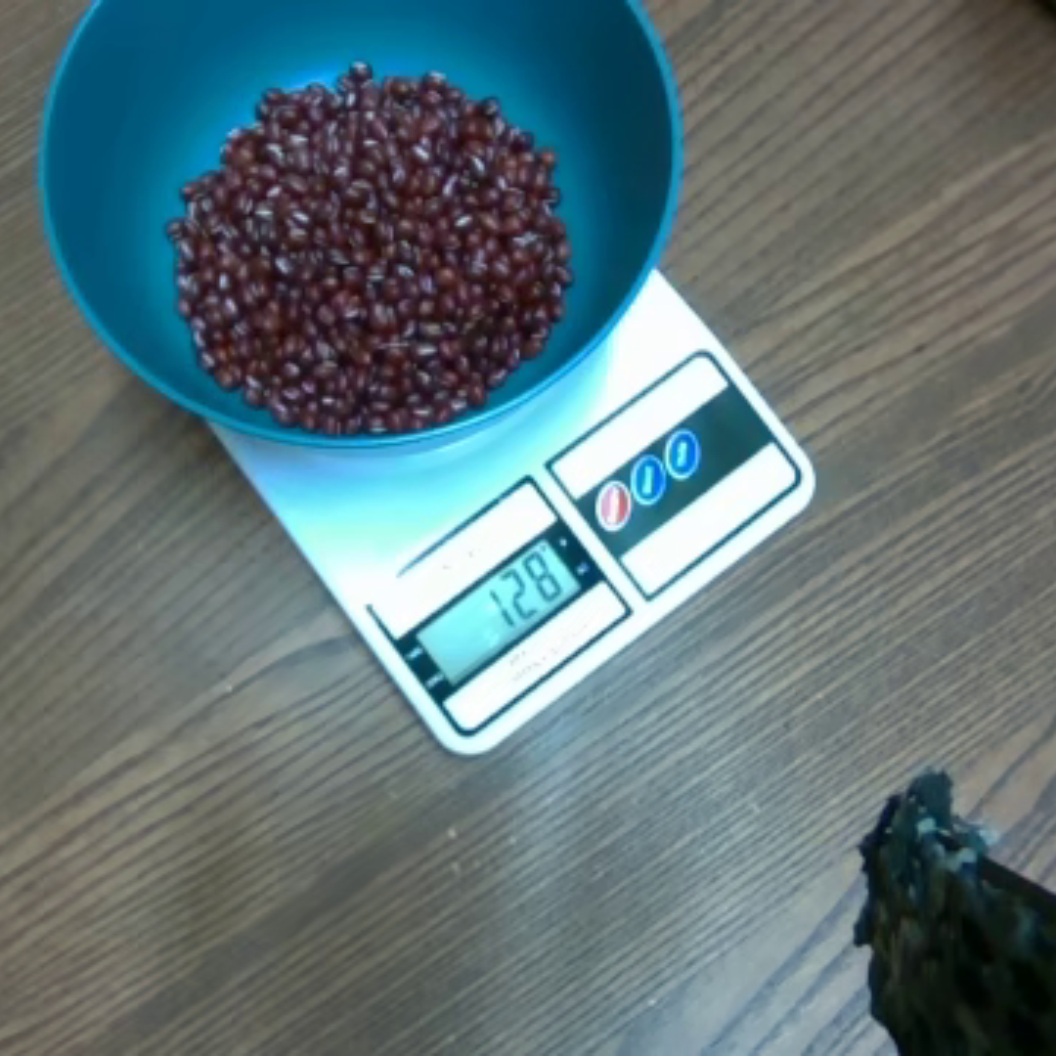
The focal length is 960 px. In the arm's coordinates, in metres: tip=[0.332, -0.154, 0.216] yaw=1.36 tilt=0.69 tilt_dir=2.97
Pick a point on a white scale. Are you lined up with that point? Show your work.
White scale: pixel (508, 544)
Where the gripper would land if it went straight down: (440, 789)
Gap right in the picture ≈ 0.021 m
Gap up in the picture ≈ 0.077 m
Picture right, in the arm's axes = (cos(yaw), sin(yaw)) = (cos(1.36), sin(1.36)) = (0.209, 0.978)
Picture up, in the arm's axes = (-sin(yaw), cos(yaw)) = (-0.978, 0.209)
Move = gap right × picture right + gap up × picture up = 0.021 × (0.209, 0.978) + 0.077 × (-0.978, 0.209) = (-0.071, 0.037) m
New position = tip + move = (0.332, -0.154) + (-0.071, 0.037) = (0.261, -0.117) m
Distance to move = √((-0.071)² + 0.037²) = 0.080 m
Lined up (within 0.02 m)? 0.080 ≥ 0.02, so no
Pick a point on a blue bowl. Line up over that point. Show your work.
Blue bowl: pixel (168, 71)
Where the gripper would land if it went straight down: (440, 789)
Gap right in the picture ≈ -0.081 m
Gap up in the picture ≈ 0.209 m
Picture right, in the arm's axes = (cos(yaw), sin(yaw)) = (cos(1.36), sin(1.36)) = (0.209, 0.978)
Picture up, in the arm's axes = (-sin(yaw), cos(yaw)) = (-0.978, 0.209)
Move = gap right × picture right + gap up × picture up = -0.081 × (0.209, 0.978) + 0.209 × (-0.978, 0.209) = (-0.221, -0.036) m
New position = tip + move = (0.332, -0.154) + (-0.221, -0.036) = (0.111, -0.190) m
Distance to move = √((-0.221)² + (-0.036)²) = 0.224 m
Lined up to begin with (within 0.02 m)? 0.224 ≥ 0.02, so no
